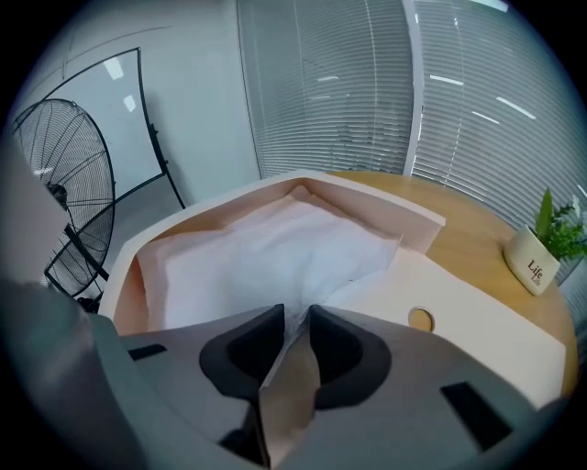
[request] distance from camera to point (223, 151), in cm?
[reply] 100.7 cm
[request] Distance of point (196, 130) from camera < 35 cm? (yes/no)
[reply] no
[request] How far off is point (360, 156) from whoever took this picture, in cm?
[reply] 56.7 cm
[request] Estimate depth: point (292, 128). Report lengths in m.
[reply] 0.718 m
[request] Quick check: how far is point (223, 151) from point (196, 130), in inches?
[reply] 10.9 in
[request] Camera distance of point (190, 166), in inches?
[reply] 35.4 in
